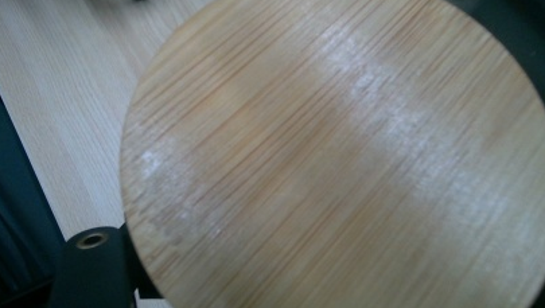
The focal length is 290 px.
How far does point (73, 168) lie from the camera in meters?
0.18

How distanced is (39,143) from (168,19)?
0.12m

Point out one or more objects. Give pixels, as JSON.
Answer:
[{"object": "lid", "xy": [341, 152]}]

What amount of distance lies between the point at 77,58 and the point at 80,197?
0.10m

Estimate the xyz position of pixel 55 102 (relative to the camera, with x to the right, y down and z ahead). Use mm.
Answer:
(-147, -35, 197)

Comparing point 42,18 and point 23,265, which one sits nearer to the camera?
point 23,265

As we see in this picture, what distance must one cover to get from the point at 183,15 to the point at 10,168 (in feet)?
0.55

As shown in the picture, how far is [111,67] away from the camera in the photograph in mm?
208

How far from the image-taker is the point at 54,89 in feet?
0.66

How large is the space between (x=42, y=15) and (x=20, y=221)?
0.15 metres

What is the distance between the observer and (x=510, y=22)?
0.806ft

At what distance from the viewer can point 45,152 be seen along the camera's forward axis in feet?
0.61

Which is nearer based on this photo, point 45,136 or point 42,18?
point 45,136

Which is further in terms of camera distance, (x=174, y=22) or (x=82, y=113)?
(x=174, y=22)

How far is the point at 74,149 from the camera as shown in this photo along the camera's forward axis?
0.19m

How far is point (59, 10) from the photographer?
0.727ft

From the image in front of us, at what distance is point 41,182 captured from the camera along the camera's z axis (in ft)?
0.59

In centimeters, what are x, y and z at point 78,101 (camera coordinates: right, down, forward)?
(-13.2, -3.6, 19.8)
